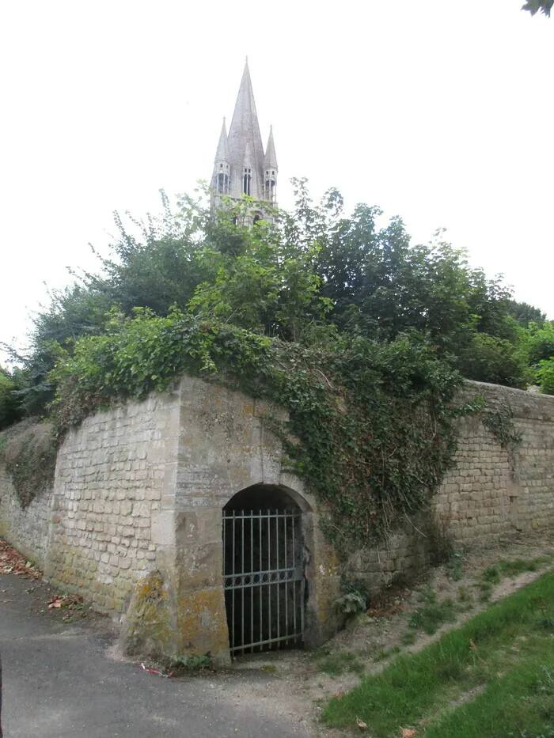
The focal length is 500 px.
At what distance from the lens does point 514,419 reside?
34.6 feet

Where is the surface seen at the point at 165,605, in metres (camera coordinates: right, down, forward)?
(-1.16, 2.47, 5.25)

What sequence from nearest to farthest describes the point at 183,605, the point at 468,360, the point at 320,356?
the point at 183,605 < the point at 320,356 < the point at 468,360

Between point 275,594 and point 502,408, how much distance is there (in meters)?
6.17

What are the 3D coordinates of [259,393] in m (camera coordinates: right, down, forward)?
(-0.23, 0.31, 6.42)

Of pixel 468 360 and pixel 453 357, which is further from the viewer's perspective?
pixel 468 360

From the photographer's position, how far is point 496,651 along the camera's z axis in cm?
493

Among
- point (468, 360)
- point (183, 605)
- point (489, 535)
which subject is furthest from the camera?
point (468, 360)

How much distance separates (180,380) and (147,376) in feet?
2.08

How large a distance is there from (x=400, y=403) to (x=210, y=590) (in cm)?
425

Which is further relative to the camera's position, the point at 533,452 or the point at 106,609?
the point at 533,452

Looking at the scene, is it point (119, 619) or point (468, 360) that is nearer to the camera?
point (119, 619)

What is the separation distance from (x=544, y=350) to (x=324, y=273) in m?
10.5

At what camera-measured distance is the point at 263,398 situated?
6480 mm

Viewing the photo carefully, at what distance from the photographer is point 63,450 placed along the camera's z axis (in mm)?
8805

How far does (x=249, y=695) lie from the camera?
4750 millimetres

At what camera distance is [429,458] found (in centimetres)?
838

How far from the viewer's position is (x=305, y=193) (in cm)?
1366

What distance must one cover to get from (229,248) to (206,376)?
6716mm

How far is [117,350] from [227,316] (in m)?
2.55

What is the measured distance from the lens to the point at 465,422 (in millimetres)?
9383

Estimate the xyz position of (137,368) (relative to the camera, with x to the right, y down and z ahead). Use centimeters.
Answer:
(-175, -1, 630)

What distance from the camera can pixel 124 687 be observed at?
14.9 ft
